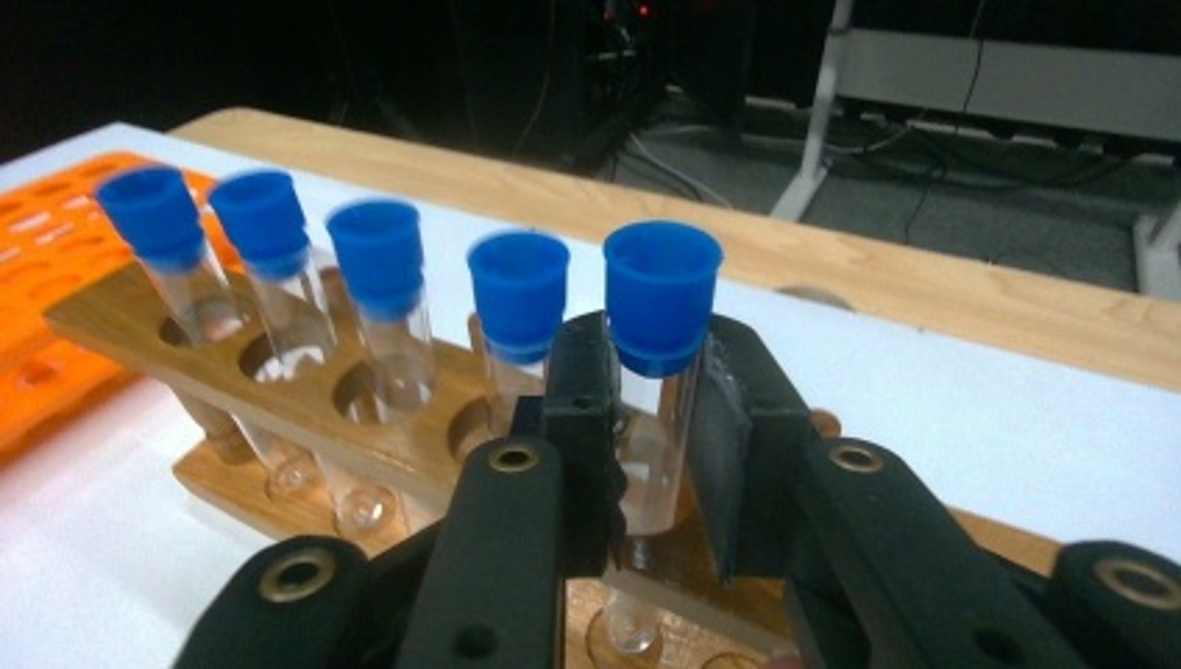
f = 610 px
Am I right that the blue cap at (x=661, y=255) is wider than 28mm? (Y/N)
N
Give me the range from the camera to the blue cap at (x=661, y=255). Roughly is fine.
about 7cm
